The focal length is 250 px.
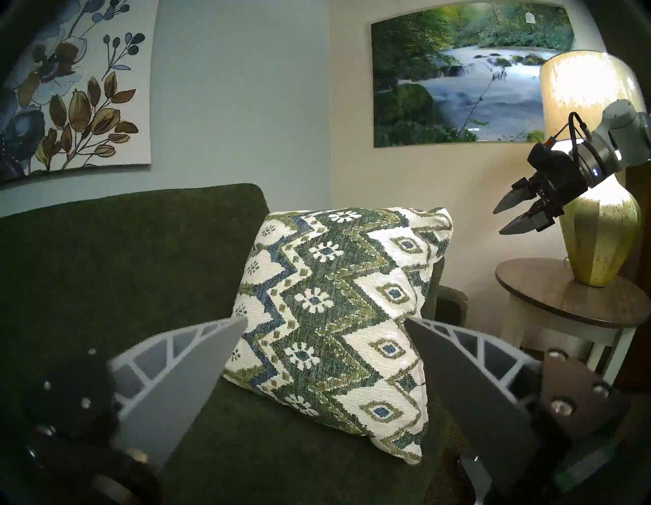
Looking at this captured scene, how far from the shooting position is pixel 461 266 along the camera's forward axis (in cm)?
142.9

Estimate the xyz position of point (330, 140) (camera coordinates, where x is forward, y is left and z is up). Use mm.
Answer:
(1704, -45, 802)

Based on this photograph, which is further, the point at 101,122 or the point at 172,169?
the point at 172,169

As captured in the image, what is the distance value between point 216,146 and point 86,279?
2.656ft

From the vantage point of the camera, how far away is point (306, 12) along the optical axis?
128.1 cm

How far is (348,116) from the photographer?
5.212 ft

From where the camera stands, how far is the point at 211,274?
0.65 metres

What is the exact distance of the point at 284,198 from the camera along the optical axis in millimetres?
1429

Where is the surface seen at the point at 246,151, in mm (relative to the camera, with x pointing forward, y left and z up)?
(1179, 385, 502)

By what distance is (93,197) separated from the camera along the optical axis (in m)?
0.70

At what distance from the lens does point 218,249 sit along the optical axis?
0.69 meters

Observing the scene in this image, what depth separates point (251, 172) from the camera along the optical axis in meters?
1.22

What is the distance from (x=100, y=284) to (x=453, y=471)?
1179 millimetres

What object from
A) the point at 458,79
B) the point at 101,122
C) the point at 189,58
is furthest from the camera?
the point at 458,79

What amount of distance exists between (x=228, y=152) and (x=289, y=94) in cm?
55.0

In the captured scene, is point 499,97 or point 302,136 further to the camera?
point 302,136

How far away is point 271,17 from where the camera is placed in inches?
43.61

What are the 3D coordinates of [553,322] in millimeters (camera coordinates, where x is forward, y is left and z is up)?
(603, -660, -198)

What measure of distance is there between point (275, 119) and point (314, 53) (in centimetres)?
59.9

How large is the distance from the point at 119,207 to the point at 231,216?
0.30m

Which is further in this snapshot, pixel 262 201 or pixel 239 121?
pixel 239 121

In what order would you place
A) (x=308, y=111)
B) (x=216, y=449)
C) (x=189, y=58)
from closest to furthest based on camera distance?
(x=216, y=449) < (x=189, y=58) < (x=308, y=111)

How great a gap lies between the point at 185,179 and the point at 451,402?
1137mm
